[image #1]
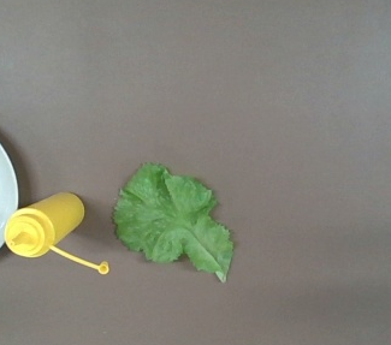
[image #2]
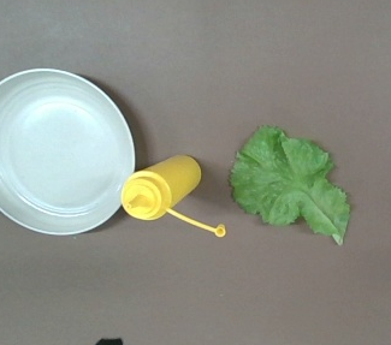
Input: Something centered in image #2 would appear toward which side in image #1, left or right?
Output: Left
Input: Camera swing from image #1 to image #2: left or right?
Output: Left
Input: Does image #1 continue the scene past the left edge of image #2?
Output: No
